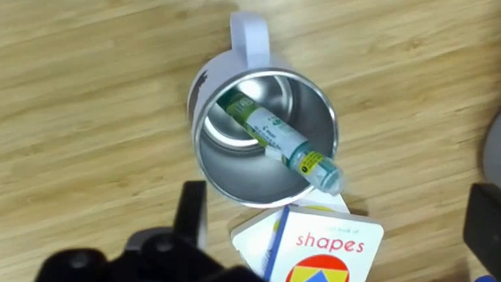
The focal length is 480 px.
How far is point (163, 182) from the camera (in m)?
0.390
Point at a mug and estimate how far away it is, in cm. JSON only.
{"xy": [250, 177], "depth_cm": 33.2}
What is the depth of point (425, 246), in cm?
45.6
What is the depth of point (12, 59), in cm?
34.0
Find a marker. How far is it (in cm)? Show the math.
Position in the image: (277, 135)
Endpoints: (271, 156), (292, 128)
Size in pixels = √((292 - 271)² + (156 - 128)²) = 35 px
Actual size ≈ 2.2 cm
Distance = focal length × actual size / size in pixels = 480 × 2.2 / 35 = 30.2 cm
